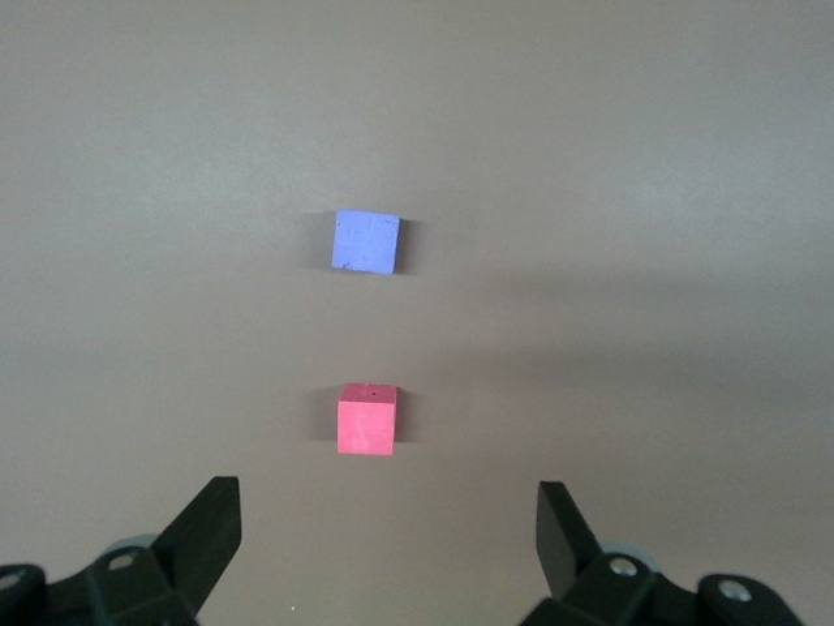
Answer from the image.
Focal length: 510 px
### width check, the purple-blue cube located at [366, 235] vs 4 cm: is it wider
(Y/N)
Y

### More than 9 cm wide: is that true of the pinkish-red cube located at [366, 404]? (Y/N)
N

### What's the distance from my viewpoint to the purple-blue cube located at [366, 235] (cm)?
50.2 cm

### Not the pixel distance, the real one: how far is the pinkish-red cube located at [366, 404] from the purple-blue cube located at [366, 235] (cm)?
17.7 cm

